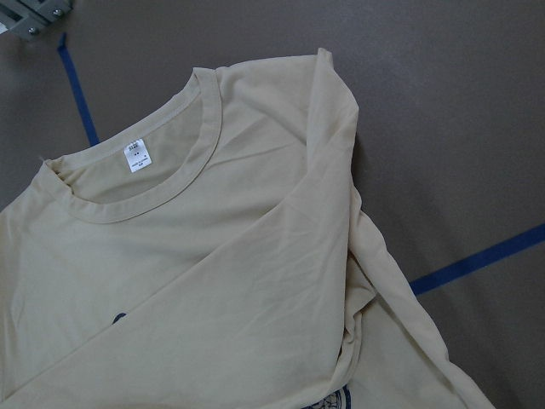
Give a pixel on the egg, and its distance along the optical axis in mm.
No egg in view, so I can't say.
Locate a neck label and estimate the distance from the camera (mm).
(136, 158), 352 mm
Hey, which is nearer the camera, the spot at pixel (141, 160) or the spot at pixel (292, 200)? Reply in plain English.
In the depth comparison of the spot at pixel (141, 160) and the spot at pixel (292, 200), the closer one is the spot at pixel (292, 200).
